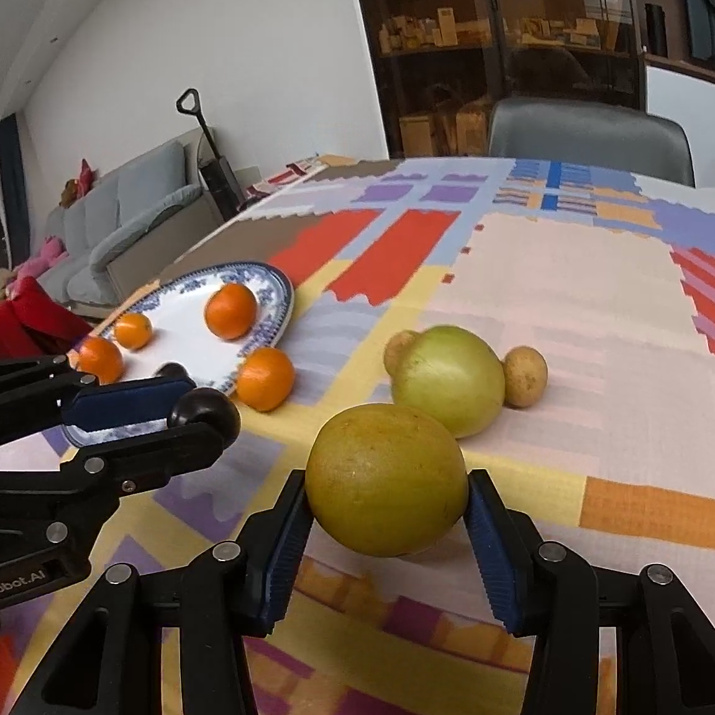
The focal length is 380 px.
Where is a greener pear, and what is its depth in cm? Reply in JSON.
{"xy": [448, 381], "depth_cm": 14.6}
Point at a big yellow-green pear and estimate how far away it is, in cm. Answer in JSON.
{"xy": [386, 479], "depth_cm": 9.4}
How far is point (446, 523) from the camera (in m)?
0.10
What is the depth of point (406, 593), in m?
0.13
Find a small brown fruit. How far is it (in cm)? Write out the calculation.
Location: (524, 368)
Endpoints: (523, 345), (527, 408)
Size in the image = sqrt((527 - 523)**2 + (408 - 345)**2) = 63 px
Actual size ~ 2.9 cm
Depth = focal length * actual size / size in the image = 380 * 2.9 / 63 = 17.5 cm
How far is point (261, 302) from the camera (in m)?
0.28
